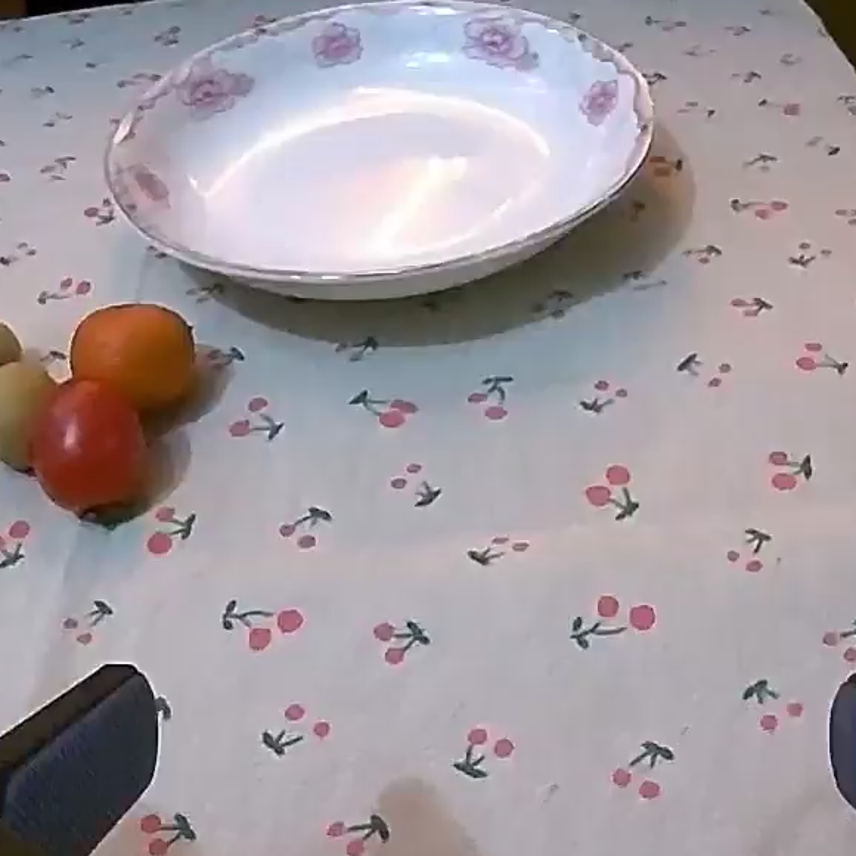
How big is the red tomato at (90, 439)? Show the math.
Real span ~ 3.3 cm
Edge pixels: (90, 381), (90, 511)
Span in the image = 511 - 381 = 130 px
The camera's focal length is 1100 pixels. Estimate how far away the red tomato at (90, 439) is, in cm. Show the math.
Distance from the camera = focal length * real span / span in the image = 1100 * 3.3 / 130 = 27.9 cm
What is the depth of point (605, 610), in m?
0.244
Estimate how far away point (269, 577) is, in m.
0.253
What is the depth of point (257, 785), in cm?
21.3
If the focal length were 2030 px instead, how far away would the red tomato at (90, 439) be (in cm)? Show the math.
Distance from the camera = focal length * real span / span in the image = 2030 * 3.3 / 130 = 51.5 cm
